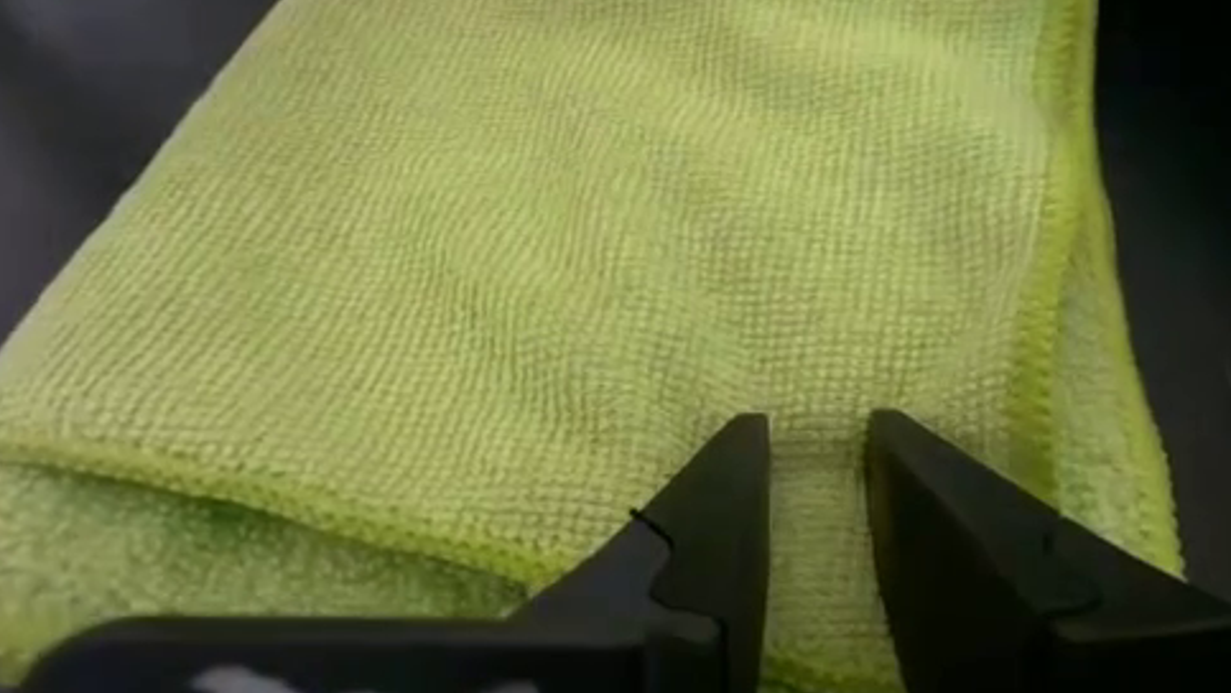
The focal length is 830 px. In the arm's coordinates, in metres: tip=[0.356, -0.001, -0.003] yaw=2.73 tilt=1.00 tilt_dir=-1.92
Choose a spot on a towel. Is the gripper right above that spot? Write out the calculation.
Towel: at (615, 177)
Where the gripper would land: (816, 446)
Offset right in the picture ≈ -0.029 m
Offset up in the picture ≈ 0.045 m
Picture right, in the arm's axes = (cos(yaw), sin(yaw)) = (cos(2.73), sin(2.73)) = (-0.916, 0.400)
Picture up, in the arm's axes = (-sin(yaw), cos(yaw)) = (-0.400, -0.916)
Move = offset right × picture right + offset up × picture up = -0.029 × (-0.916, 0.400) + 0.045 × (-0.400, -0.916) = (0.009, -0.053) m
Goal = tip + move = (0.356, -0.001) + (0.009, -0.053) = (0.365, -0.054) m
Distance to move = √(0.009² + (-0.053)²) = 0.054 m
Lined up (within 0.02 m)? 0.054 ≥ 0.02, so no
